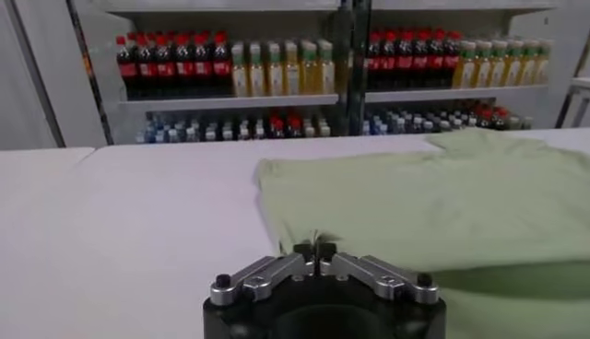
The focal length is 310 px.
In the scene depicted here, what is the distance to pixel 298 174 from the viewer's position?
0.46 m

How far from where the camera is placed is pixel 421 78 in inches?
52.38

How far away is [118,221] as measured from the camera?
37.0 centimetres

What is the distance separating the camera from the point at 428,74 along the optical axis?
52.06 inches

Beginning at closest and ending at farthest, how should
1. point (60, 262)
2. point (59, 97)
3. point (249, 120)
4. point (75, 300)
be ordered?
point (75, 300)
point (60, 262)
point (249, 120)
point (59, 97)

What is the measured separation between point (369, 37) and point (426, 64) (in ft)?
1.08

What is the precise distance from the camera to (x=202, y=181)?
1.492 ft

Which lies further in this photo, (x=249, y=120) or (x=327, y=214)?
(x=249, y=120)

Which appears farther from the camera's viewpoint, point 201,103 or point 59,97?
point 59,97

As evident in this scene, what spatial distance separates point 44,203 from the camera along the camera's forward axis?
1.326ft

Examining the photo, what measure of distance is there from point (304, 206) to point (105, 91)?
1114mm

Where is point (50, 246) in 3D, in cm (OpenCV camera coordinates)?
(-26.8, 7.9, 33.0)

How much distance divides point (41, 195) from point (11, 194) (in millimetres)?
43

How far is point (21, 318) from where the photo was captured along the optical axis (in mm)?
252

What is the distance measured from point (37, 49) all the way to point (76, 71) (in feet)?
0.66

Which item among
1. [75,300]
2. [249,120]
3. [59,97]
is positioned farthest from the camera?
[59,97]

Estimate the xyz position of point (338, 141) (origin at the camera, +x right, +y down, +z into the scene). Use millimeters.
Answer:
(85, -64, 596)

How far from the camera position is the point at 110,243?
1.097 feet

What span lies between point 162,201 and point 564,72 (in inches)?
66.83

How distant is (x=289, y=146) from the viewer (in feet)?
1.87

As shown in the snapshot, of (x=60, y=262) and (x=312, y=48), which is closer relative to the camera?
(x=60, y=262)

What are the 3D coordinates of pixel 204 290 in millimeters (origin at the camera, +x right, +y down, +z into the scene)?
(-84, 107, 279)

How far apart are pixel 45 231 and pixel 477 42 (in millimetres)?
1596
